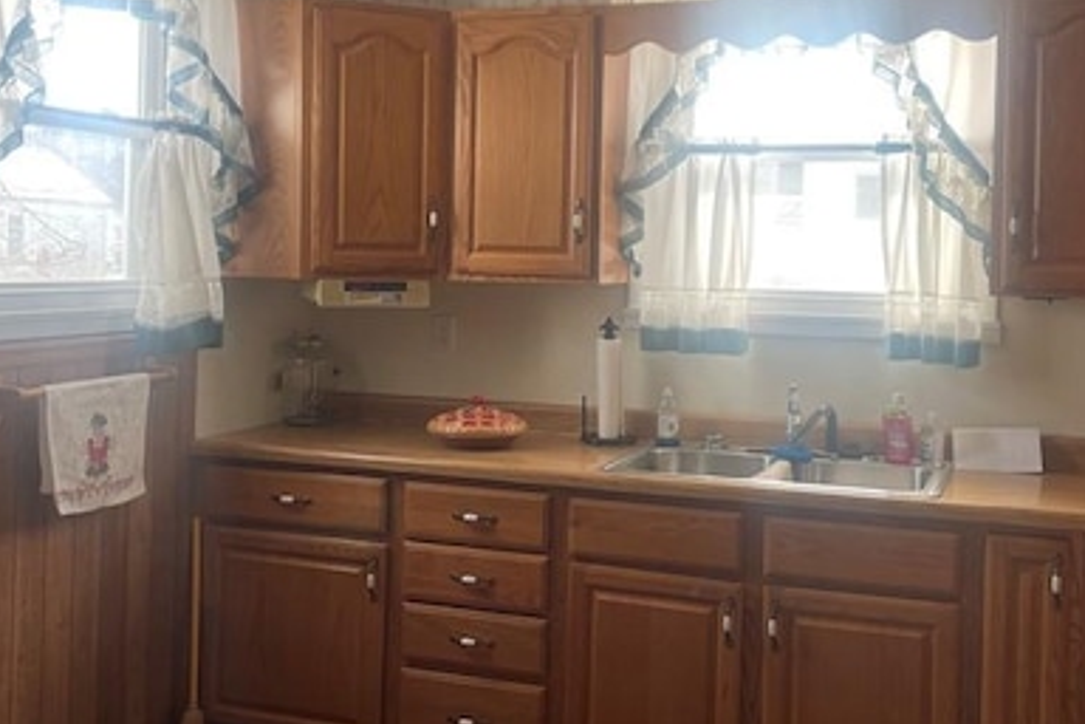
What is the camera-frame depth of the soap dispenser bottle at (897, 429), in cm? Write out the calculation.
Edge pixels: (897, 393), (901, 465)
True span across the view ≈ 19.4 cm
Span in pixels = √((901 - 897)² + (465 - 393)²) = 72 px
Focal length ≈ 1280 px
Depth = focal length · true span / span in pixels = 1280 · 19.4 / 72 = 344.9 cm
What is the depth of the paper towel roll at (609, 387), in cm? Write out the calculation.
Edge pixels: (607, 317), (610, 443)
True span across the view ≈ 36.3 cm
Span in pixels = √((610 - 607)² + (443 - 317)²) = 126 px
Depth = focal length · true span / span in pixels = 1280 · 36.3 / 126 = 368.8 cm
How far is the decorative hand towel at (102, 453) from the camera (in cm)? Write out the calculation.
Edge pixels: (93, 378), (93, 512)
True span across the view ≈ 31.8 cm
Span in pixels = 512 - 378 = 134 px
Depth = focal length · true span / span in pixels = 1280 · 31.8 / 134 = 303.8 cm
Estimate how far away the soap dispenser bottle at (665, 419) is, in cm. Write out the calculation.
Edge pixels: (667, 385), (667, 446)
True span across the view ≈ 17.5 cm
Span in pixels = 446 - 385 = 61 px
Depth = focal length · true span / span in pixels = 1280 · 17.5 / 61 = 367.2 cm
